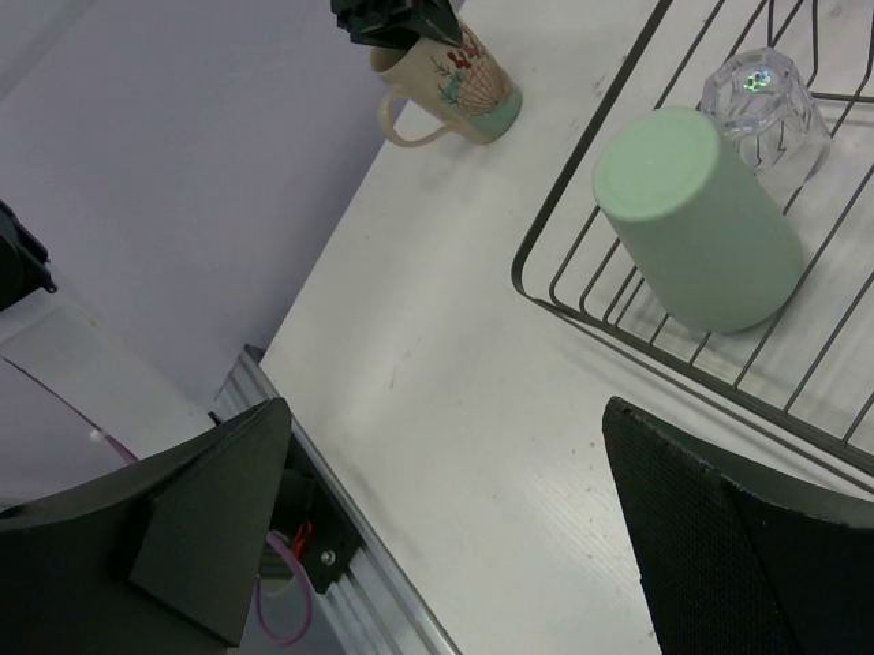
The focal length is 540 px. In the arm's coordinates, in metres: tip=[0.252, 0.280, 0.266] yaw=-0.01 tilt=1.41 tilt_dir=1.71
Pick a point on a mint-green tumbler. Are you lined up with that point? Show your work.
Mint-green tumbler: at (714, 249)
Going straight down, the gripper lands at: (723, 513)
Gap right in the picture ≈ 0.053 m
Gap up in the picture ≈ 0.105 m
Picture right, in the arm's axes = (cos(yaw), sin(yaw)) = (cos(-0.01), sin(-0.01)) = (1.000, -0.010)
Picture up, in the arm's axes = (-sin(yaw), cos(yaw)) = (0.010, 1.000)
Move = gap right · picture right + gap up · picture up = 0.053 · (1.000, -0.010) + 0.105 · (0.010, 1.000) = (0.054, 0.104) m
New position = tip + move = (0.252, 0.280) + (0.054, 0.104) = (0.306, 0.384) m
Length of the move = √(0.054² + 0.104²) = 0.117 m
Lined up (within 0.02 m)? 0.117 ≥ 0.02, so no
